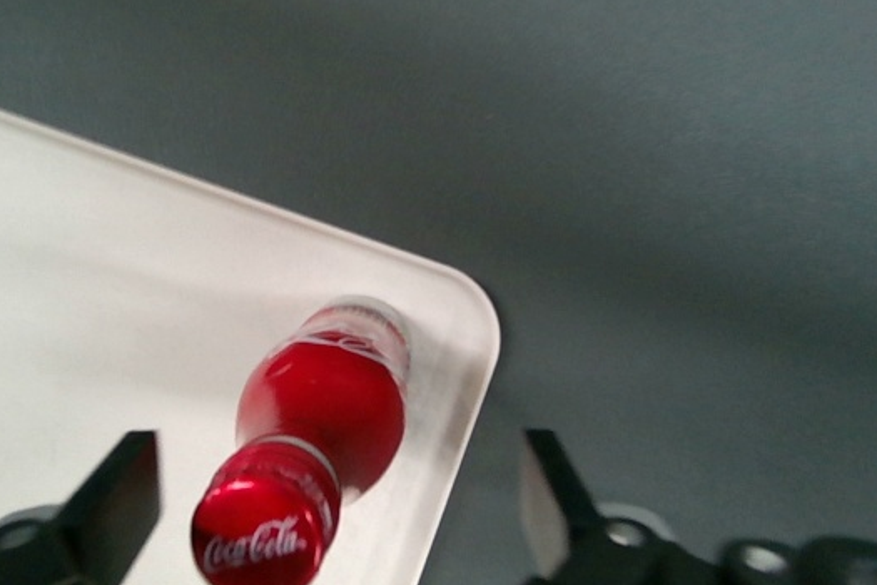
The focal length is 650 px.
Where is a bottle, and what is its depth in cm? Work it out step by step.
Pixel: (319, 415)
Edge pixels: (237, 415), (373, 484)
Apparent size = sqrt((373 - 237)^2 + (484 - 415)^2) = 153 px
Physical size ≈ 4.8 cm
Depth = focal length * physical size / apparent size = 650 * 4.8 / 153 = 20.4 cm
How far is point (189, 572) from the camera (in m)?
0.322
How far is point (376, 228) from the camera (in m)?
0.321
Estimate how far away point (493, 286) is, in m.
0.319
